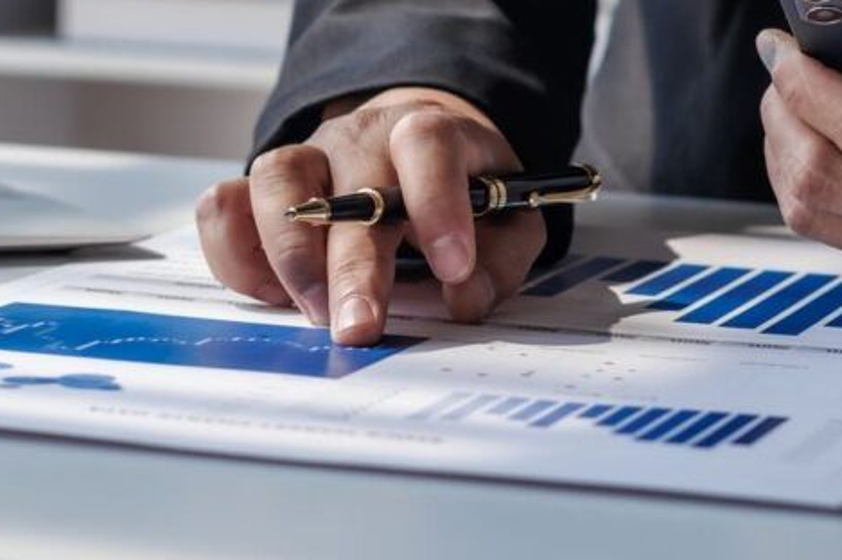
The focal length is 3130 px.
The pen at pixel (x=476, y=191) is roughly 12 mm across.
